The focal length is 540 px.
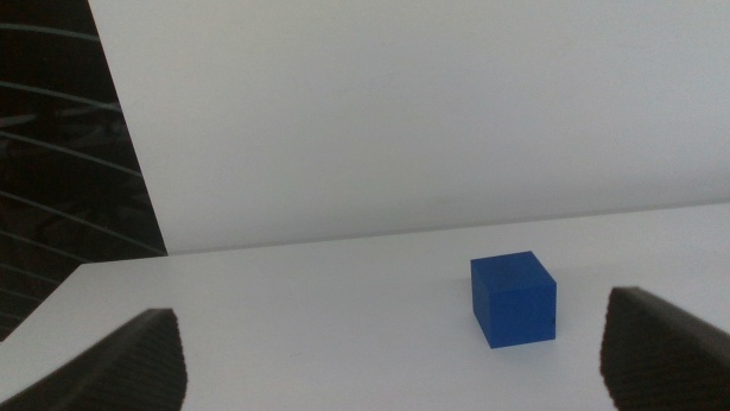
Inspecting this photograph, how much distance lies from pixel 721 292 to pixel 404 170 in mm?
316

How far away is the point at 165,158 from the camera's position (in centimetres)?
59.5

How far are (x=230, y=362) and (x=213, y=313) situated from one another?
0.078m

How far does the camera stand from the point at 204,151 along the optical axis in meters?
0.591

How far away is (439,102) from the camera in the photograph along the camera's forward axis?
57.0 centimetres

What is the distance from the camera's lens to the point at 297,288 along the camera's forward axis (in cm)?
51.0

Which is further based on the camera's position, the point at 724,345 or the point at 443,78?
the point at 443,78

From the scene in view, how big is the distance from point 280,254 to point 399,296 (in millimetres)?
157

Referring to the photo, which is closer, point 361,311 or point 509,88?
point 361,311

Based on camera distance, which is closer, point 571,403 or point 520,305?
point 571,403

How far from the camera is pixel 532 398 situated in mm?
354

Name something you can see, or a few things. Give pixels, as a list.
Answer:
- dark panel [56,159]

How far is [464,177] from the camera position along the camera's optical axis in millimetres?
601

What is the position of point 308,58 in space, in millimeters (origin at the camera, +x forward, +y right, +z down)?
(553, -58, -150)

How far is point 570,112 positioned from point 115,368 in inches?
22.14

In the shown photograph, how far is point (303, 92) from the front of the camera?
56.6 cm

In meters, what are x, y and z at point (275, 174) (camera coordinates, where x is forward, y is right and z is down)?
(0.601, -0.099, -0.035)

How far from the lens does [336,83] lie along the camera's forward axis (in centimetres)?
56.2
